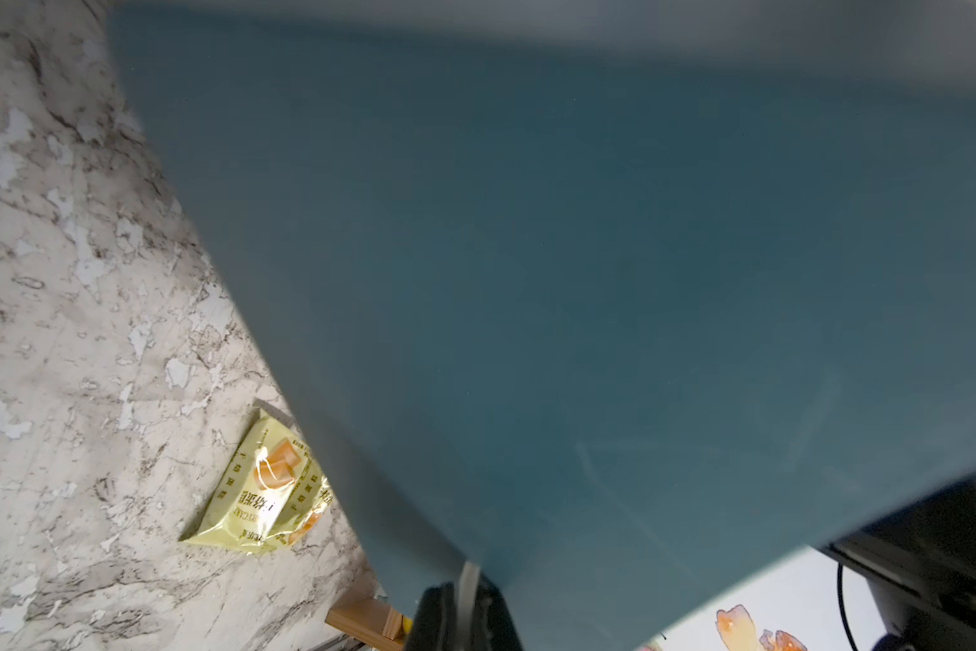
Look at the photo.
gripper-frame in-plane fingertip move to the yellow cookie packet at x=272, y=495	Left by 11.7 centimetres, then down by 10.2 centimetres
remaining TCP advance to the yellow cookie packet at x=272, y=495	14.5 centimetres
